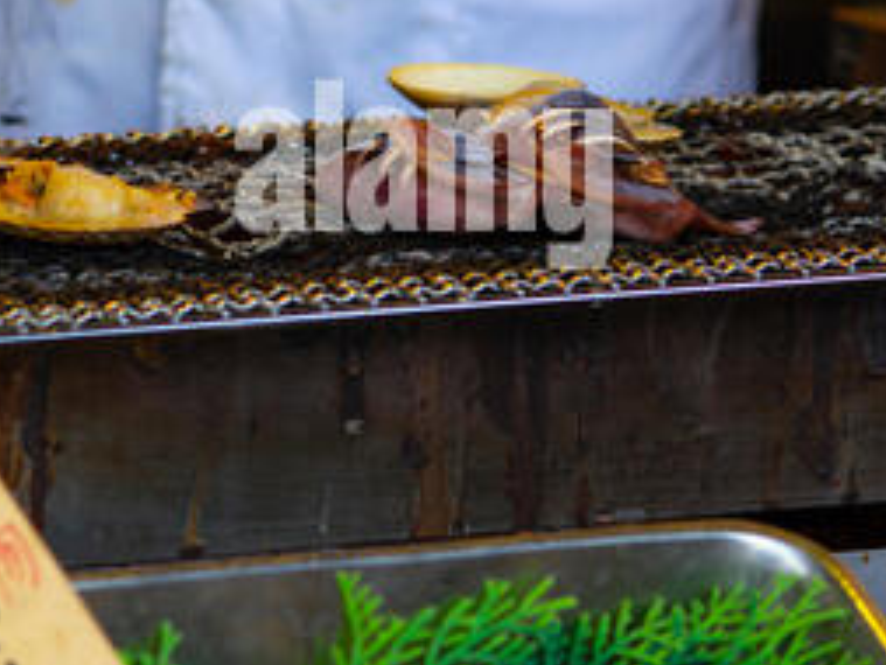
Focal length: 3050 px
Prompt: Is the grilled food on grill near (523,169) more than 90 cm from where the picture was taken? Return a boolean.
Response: True

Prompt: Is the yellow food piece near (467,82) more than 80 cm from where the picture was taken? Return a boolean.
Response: True

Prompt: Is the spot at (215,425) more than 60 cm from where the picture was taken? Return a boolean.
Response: True

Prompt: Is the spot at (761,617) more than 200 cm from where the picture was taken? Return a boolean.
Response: False

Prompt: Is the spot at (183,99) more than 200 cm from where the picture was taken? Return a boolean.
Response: False

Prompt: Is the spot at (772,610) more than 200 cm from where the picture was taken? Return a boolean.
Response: False

